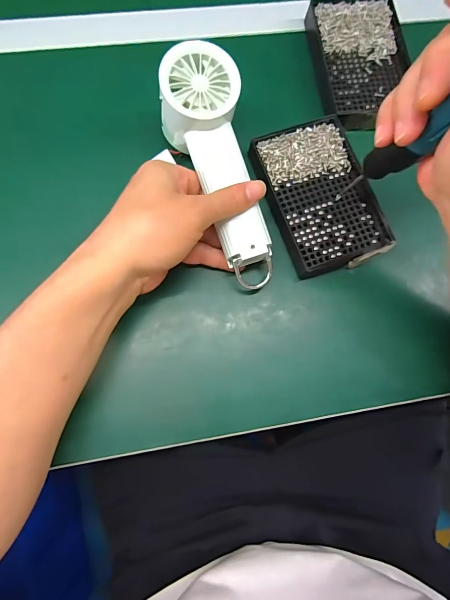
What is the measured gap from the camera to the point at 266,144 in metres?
0.318

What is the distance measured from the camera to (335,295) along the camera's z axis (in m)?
0.322

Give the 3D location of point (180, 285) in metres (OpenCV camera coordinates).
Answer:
(-0.039, -0.013, 0.307)

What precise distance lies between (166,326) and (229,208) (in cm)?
11.5

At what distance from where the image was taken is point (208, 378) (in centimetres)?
29.5

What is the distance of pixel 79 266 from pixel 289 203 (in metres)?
0.193

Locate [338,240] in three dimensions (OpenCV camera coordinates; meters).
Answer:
(0.103, -0.054, 0.311)

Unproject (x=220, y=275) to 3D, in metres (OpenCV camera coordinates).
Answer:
(-0.004, -0.022, 0.314)

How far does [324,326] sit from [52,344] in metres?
0.227

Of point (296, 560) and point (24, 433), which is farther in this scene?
point (296, 560)

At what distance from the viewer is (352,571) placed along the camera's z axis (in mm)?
311

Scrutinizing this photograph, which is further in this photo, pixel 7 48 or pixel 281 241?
pixel 7 48

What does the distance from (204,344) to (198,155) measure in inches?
6.27

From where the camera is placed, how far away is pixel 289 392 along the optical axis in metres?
0.301

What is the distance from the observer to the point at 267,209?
0.328 metres

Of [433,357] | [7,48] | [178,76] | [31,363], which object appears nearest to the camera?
[31,363]

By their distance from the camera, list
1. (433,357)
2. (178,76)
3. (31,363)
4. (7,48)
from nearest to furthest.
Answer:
(31,363) < (178,76) < (433,357) < (7,48)

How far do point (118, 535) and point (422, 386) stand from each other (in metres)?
0.381

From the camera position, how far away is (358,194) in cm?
32.1

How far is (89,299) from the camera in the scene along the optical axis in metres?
0.218

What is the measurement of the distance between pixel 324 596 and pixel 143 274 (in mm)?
315

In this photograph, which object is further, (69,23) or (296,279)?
(69,23)

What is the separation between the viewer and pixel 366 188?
1.050 feet
